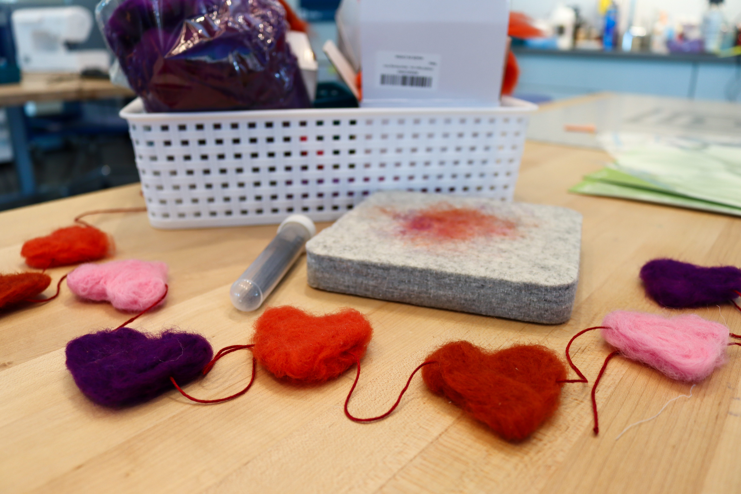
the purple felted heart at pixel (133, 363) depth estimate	26.1cm.
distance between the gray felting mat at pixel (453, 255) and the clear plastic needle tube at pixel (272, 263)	10.0cm.
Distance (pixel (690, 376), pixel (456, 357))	10.0cm.
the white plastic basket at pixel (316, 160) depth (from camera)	41.7cm.
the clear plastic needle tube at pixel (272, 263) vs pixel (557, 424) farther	The clear plastic needle tube at pixel (272, 263).
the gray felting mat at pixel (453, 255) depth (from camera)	32.5cm.
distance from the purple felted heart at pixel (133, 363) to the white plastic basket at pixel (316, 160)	19.9cm.
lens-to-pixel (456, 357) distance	27.2cm.
